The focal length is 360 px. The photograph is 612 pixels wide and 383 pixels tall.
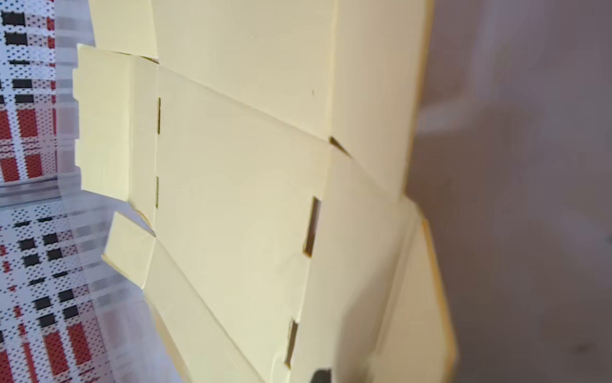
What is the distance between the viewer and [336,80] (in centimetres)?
9.2

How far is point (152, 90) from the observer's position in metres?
0.214

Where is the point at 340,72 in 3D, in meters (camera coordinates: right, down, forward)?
(0.009, -0.028, 0.090)

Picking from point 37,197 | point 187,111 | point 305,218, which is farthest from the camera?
point 37,197

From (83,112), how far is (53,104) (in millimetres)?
464

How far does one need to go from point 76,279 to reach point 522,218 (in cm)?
85.9

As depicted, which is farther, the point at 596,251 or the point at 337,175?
the point at 337,175

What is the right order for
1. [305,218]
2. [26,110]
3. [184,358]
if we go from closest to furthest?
[305,218] < [184,358] < [26,110]

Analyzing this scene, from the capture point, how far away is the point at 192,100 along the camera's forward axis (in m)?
0.170

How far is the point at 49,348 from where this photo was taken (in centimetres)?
69.5

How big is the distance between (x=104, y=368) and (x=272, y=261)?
737 millimetres

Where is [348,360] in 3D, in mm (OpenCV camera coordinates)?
(14, 48, 107)

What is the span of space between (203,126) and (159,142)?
0.067 meters

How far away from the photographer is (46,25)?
1.693ft

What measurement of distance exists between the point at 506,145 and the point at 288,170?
0.067 meters

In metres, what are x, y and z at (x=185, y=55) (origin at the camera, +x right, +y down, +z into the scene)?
(-0.053, -0.057, 0.168)

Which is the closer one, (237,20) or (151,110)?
(237,20)

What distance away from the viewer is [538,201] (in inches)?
2.57

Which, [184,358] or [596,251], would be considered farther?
[184,358]

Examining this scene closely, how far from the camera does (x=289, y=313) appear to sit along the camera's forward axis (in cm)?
13.1

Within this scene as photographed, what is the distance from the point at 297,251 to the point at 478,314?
59 mm

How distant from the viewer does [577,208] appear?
0.197ft

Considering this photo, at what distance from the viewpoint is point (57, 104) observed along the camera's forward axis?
0.576 meters
